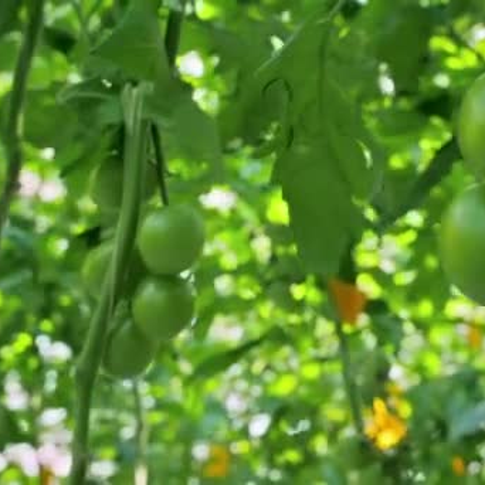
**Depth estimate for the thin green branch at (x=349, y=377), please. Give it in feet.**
7.0 feet

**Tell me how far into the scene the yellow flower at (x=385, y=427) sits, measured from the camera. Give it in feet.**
7.3 feet

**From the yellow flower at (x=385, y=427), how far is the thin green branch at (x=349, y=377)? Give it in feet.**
0.4 feet

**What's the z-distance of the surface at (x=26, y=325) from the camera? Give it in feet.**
7.8 feet

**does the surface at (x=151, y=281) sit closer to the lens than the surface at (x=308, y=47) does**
no

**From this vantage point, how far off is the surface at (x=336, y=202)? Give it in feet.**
4.3 feet

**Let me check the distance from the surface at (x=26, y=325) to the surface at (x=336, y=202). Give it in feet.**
3.8 feet

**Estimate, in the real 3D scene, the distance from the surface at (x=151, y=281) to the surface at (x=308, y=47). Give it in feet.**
1.0 feet

